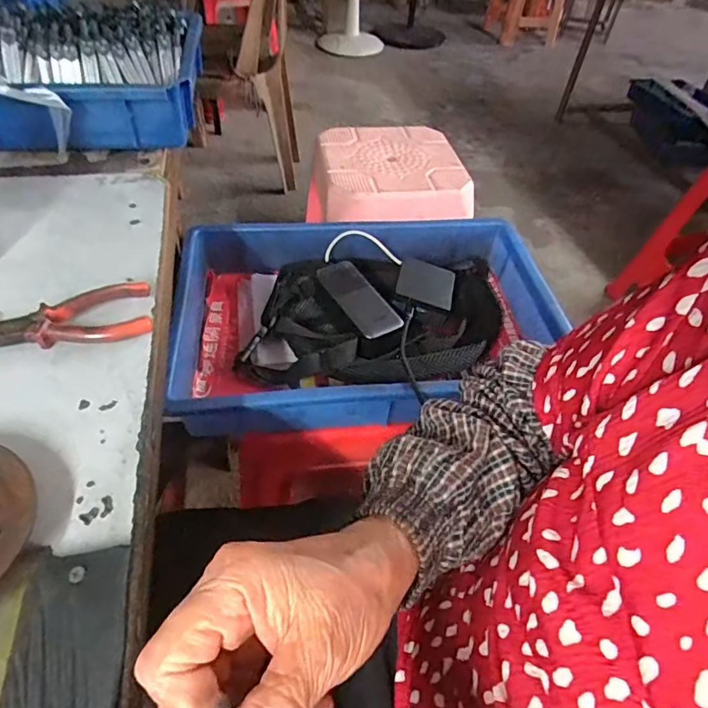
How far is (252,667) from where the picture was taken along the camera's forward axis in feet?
0.648

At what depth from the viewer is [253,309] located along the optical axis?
24.86 inches

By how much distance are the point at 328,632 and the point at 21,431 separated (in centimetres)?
24.9

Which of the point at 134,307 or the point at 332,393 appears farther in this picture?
the point at 332,393

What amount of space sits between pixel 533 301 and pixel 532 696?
1.511ft

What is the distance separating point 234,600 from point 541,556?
0.460 ft

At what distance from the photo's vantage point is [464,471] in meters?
0.272

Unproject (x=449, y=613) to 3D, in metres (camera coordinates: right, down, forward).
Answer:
(0.061, 0.166, 0.316)

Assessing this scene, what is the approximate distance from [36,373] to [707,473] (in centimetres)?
39.6

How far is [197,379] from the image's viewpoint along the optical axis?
553 millimetres

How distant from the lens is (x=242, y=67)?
1.490 meters

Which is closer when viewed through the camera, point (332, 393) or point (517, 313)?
point (332, 393)

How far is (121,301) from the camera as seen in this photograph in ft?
1.281

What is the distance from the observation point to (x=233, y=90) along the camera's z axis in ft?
4.872

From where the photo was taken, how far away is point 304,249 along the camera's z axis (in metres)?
0.659

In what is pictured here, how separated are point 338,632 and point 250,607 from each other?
35mm

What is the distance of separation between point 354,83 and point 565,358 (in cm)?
272.6

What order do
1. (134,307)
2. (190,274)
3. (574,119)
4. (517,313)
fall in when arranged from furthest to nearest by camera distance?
1. (574,119)
2. (517,313)
3. (190,274)
4. (134,307)

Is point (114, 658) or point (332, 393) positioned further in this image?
point (332, 393)

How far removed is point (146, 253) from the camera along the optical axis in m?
0.440

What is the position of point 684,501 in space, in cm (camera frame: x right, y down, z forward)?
(12.8, 5.7, 19.2)

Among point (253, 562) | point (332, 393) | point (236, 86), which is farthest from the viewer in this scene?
point (236, 86)

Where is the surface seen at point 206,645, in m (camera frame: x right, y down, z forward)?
(-0.052, 0.102, 0.173)
